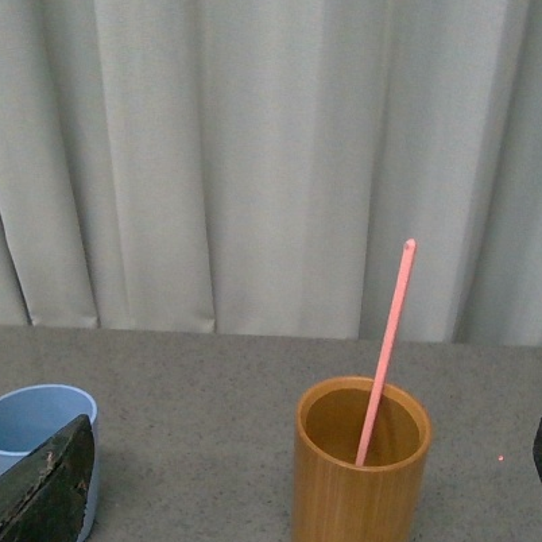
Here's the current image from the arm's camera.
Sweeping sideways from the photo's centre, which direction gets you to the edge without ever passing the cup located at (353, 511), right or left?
left
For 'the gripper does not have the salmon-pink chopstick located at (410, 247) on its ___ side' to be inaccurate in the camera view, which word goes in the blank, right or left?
right
